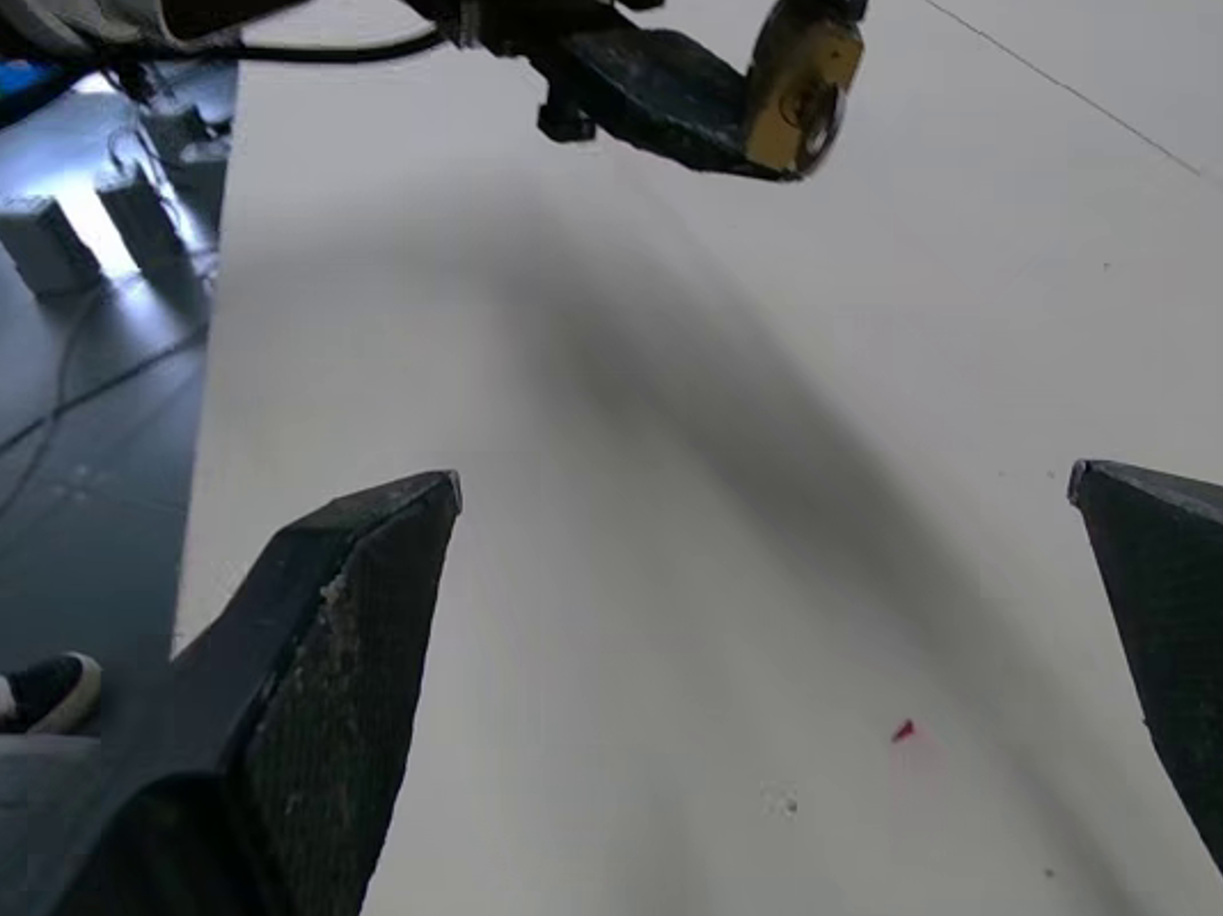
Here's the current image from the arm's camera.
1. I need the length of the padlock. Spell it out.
One inch
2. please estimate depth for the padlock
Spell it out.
Five inches
